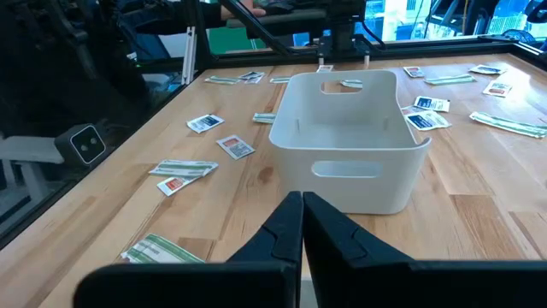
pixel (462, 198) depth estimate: 276 mm
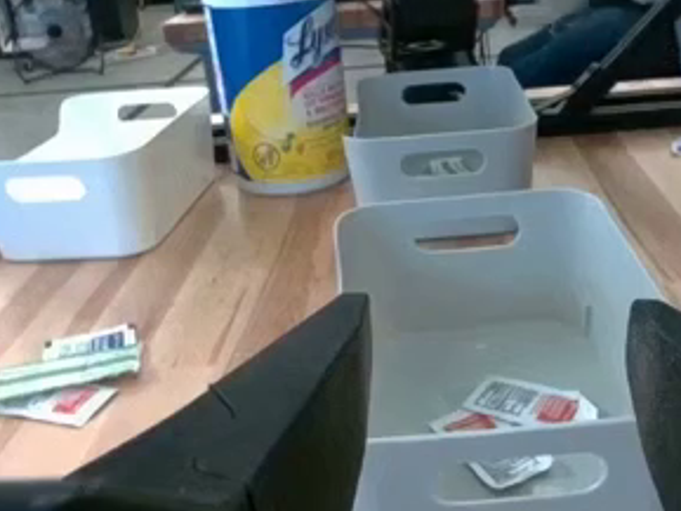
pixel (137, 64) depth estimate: 4273 mm
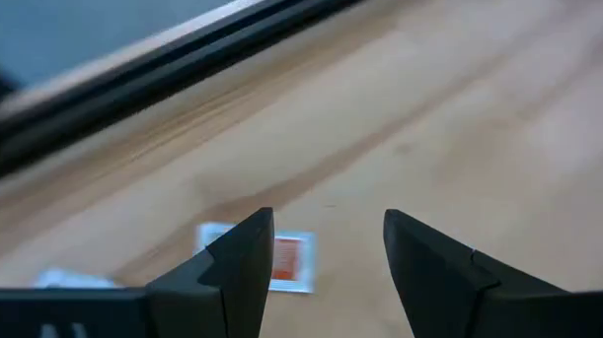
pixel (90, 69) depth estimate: 178 mm
